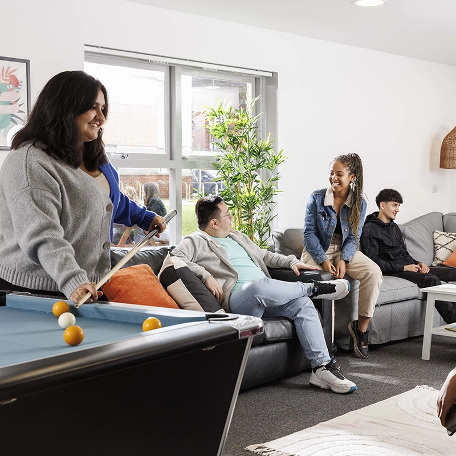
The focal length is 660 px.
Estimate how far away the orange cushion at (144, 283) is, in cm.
320.3
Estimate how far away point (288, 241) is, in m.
4.957
